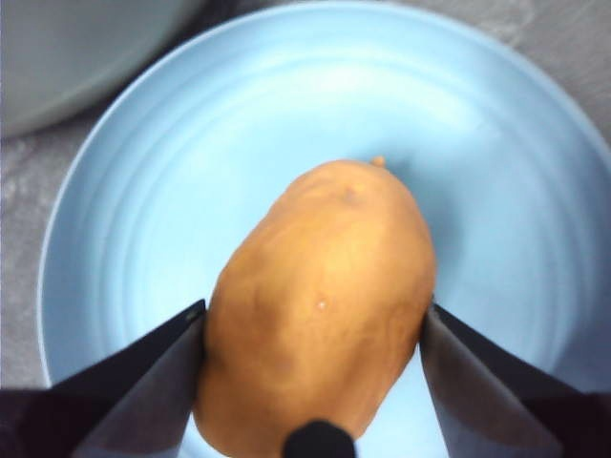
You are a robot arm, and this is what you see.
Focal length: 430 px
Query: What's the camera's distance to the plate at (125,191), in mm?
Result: 170 mm.
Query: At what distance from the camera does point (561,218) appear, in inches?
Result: 6.0 in.
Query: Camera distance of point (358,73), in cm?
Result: 16.8 cm.
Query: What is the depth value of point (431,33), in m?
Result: 0.154 m.
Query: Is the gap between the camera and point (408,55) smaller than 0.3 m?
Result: Yes.
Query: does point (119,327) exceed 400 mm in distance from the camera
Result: No.
